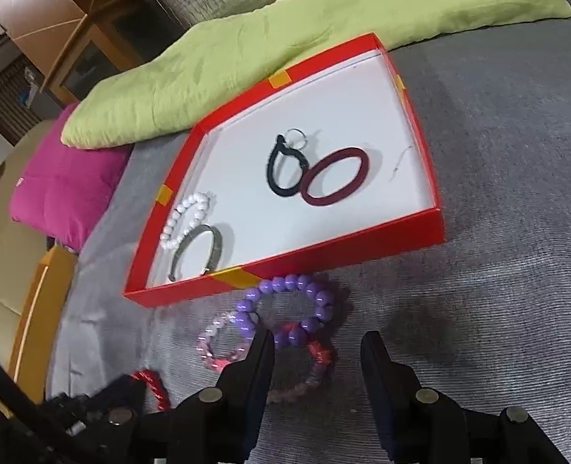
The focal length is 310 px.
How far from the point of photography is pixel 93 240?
48.6 centimetres

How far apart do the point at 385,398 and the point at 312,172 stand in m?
0.174

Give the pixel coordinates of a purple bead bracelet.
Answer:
(295, 310)

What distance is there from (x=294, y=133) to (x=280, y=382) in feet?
0.718

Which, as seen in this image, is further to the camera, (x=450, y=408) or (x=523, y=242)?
(x=523, y=242)

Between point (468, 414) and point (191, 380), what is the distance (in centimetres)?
18.0

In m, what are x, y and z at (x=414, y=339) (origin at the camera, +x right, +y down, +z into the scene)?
(0.060, 0.050, 0.128)

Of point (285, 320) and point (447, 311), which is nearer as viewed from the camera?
point (447, 311)

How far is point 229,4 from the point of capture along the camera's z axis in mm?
801

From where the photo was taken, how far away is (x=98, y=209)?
1.760 feet

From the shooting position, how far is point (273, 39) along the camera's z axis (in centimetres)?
36.3

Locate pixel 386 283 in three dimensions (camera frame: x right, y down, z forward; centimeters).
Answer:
(5.3, 2.7, 15.3)

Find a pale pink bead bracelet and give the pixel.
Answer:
(221, 342)

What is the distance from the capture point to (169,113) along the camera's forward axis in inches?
17.16

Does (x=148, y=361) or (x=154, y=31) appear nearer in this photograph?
(x=148, y=361)

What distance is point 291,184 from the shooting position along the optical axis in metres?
0.237

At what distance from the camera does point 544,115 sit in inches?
6.01

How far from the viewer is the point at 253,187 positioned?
0.267m

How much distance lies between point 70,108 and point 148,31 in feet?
1.355
